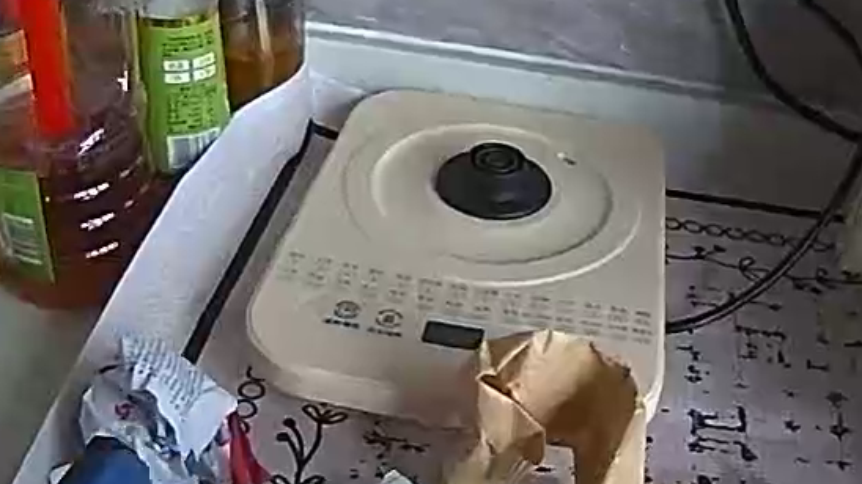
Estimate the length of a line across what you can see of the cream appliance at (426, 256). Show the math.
True size ≈ 17.2 cm
Edge pixels: (283, 236), (663, 290)
Size in pixels = √((663 - 283)² + (290 - 236)²) = 384 px
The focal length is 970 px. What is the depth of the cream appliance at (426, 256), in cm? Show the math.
Distance from the camera = focal length × true size / size in pixels = 970 × 17.2 / 384 = 43.4 cm
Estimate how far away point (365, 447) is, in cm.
36.9
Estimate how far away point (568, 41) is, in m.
0.540
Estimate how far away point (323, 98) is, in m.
0.552
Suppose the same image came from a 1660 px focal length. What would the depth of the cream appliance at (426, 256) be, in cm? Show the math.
Distance from the camera = focal length × true size / size in pixels = 1660 × 17.2 / 384 = 74.4 cm
